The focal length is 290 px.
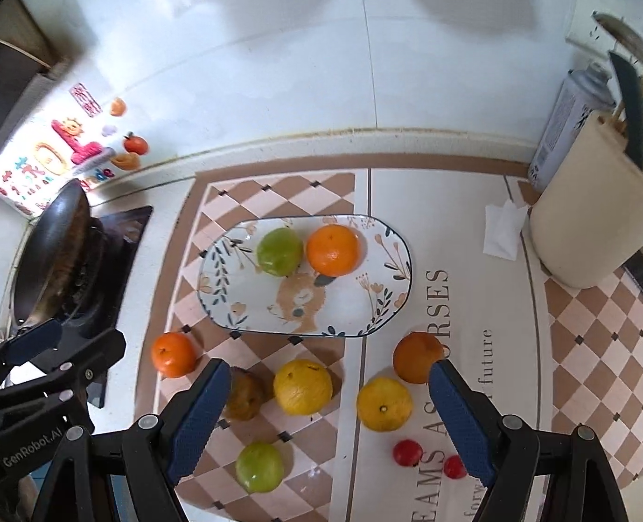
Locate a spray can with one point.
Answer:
(564, 122)

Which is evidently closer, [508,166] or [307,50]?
[307,50]

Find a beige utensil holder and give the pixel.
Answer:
(601, 211)

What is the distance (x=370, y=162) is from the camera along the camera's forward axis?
442 millimetres

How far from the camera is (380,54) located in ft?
0.965

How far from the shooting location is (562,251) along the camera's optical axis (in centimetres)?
27.0

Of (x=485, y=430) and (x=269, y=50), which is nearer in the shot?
(x=485, y=430)

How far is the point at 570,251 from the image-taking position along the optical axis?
0.840 feet

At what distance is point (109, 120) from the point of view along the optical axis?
377 mm

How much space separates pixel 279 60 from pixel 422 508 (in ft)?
1.900

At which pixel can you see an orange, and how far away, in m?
(333, 250), 0.321 m

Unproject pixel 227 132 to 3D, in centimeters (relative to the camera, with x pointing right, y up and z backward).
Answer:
(-16.0, 22.2, -43.9)

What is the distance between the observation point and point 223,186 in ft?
1.591

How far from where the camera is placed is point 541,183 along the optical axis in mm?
344

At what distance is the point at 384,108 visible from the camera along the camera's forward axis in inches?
14.86

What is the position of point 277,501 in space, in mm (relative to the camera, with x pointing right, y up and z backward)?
(-55, -282, -250)

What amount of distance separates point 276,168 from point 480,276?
0.363m

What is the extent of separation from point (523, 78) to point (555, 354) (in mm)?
374

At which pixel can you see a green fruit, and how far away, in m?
(280, 251), 0.335 m

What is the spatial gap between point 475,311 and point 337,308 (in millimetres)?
170

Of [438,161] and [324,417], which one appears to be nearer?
[324,417]

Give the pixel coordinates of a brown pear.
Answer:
[246,395]

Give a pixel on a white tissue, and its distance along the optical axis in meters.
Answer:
(501, 229), 0.330 meters
